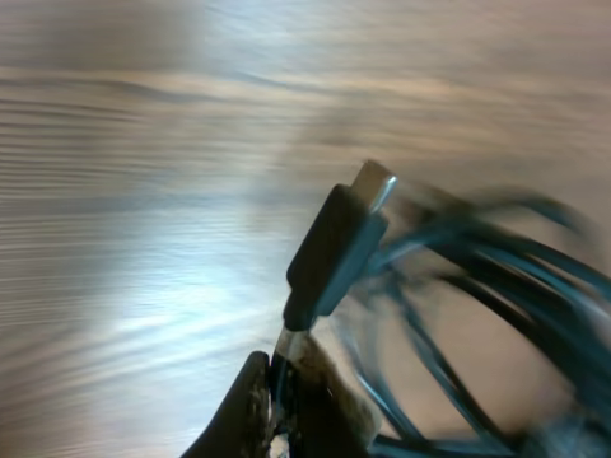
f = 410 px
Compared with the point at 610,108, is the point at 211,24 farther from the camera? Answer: no
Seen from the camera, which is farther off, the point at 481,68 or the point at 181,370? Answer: the point at 181,370
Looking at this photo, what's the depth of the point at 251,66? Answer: 0.23 meters
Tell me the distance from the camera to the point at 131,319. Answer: 0.28 meters
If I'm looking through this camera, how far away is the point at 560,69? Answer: 0.28 meters
